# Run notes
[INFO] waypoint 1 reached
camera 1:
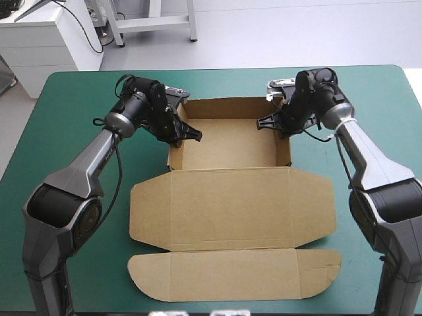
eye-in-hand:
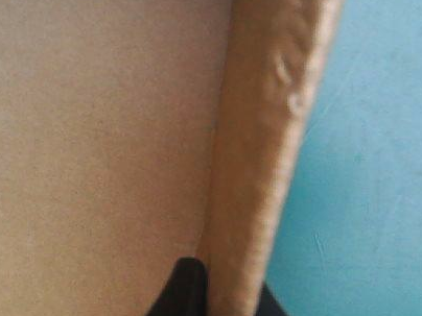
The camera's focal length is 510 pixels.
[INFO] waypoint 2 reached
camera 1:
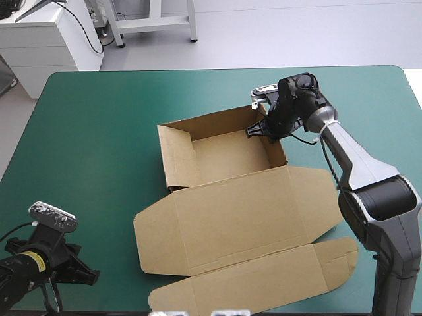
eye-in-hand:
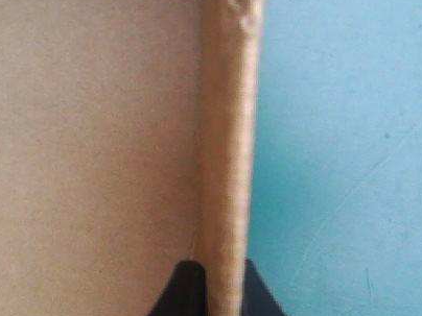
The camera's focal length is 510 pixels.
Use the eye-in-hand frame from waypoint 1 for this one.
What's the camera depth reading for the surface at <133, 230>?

202 mm.

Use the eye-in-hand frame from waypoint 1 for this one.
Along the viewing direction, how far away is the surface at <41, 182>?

204 mm.

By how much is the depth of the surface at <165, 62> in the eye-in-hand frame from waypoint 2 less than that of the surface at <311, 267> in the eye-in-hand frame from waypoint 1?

42 mm.

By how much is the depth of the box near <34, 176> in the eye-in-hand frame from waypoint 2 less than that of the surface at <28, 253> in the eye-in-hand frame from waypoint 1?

39 mm.

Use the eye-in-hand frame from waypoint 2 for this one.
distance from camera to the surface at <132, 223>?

171 mm.

